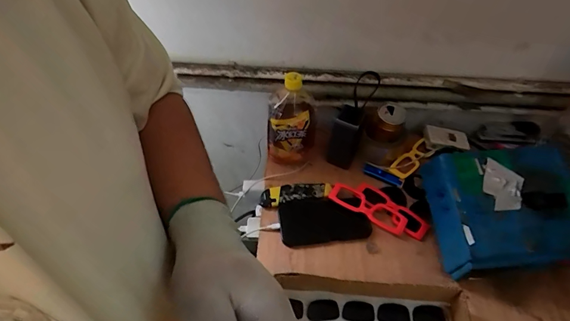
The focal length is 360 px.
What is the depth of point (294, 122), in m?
0.66
